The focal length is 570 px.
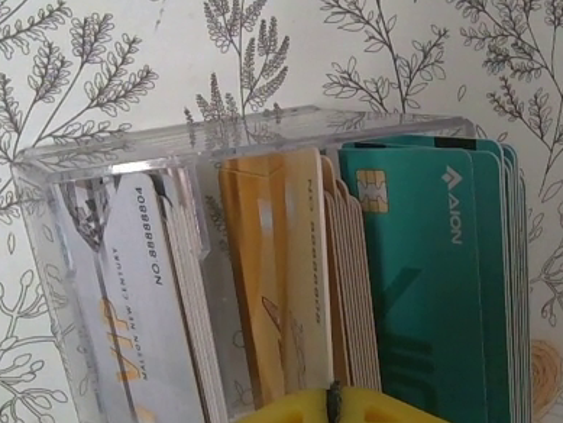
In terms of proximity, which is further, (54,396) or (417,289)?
(54,396)

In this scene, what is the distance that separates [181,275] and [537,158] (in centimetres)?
14.3

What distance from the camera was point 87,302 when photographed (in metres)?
0.168

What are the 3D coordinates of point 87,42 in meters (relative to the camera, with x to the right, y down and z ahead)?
(-0.057, -0.050, 0.170)

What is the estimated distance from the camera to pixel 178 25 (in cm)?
17.4

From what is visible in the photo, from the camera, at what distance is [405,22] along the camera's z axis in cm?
18.6

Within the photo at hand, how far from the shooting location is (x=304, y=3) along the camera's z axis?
17.9 cm

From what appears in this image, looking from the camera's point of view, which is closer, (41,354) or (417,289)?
(417,289)

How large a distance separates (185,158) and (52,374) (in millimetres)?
102

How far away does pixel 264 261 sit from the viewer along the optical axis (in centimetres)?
15.0

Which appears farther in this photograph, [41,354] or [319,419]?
[41,354]

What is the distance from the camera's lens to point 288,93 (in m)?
0.185

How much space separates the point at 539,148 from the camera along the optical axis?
8.14 inches

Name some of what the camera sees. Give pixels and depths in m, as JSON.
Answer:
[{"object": "credit cards", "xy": [278, 291], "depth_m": 0.149}]

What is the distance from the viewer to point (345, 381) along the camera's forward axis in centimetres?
13.3

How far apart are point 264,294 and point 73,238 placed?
5.6cm

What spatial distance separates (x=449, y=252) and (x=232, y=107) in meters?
0.087

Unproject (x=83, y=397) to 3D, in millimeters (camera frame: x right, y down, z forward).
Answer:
(-65, 62, 192)
